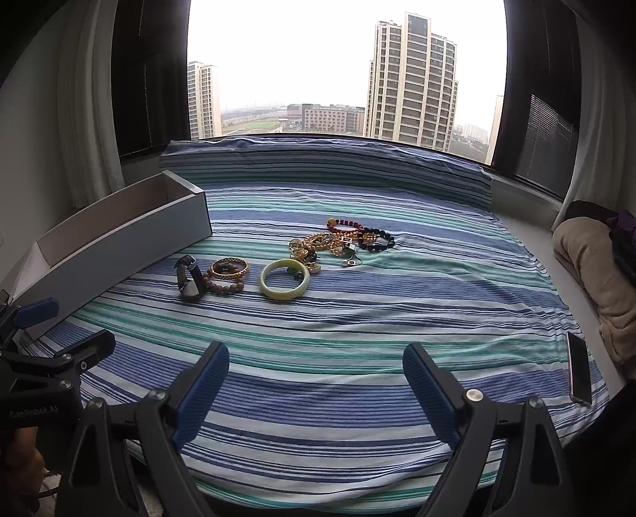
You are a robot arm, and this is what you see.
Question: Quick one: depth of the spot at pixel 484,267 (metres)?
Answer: ~0.409 m

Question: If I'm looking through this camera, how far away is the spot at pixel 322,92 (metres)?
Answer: ~0.687 m

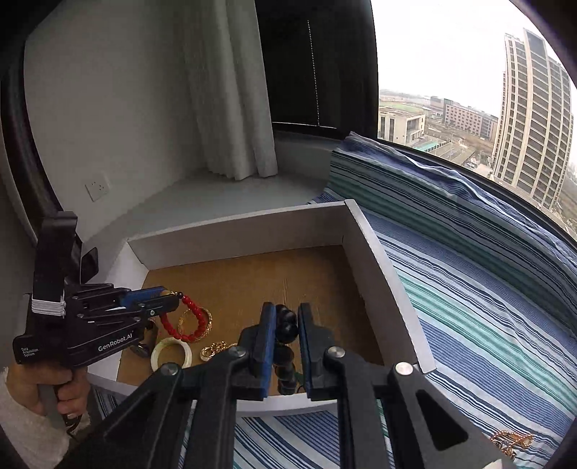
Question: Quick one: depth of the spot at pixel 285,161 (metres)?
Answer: ~0.681 m

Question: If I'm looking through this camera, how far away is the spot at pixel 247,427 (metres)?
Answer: ~0.210 m

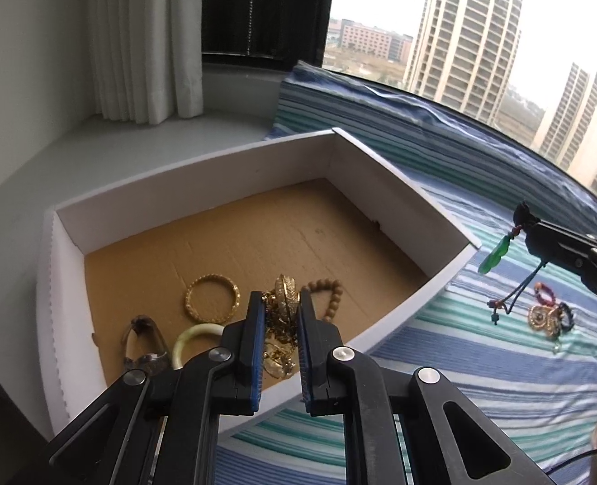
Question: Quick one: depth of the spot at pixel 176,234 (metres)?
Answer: ~0.366 m

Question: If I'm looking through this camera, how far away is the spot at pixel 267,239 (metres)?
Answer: ~0.385 m

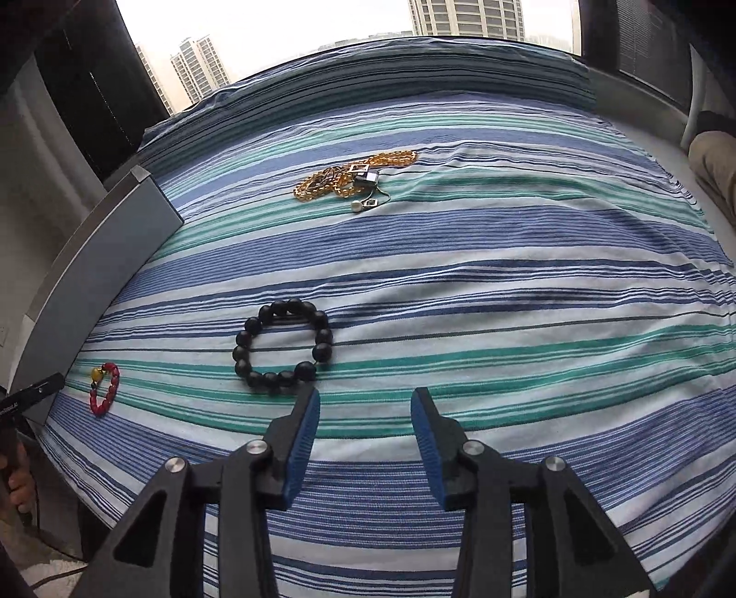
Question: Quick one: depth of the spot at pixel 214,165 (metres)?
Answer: ~0.443 m

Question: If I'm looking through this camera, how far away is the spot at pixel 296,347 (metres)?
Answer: ~0.186 m

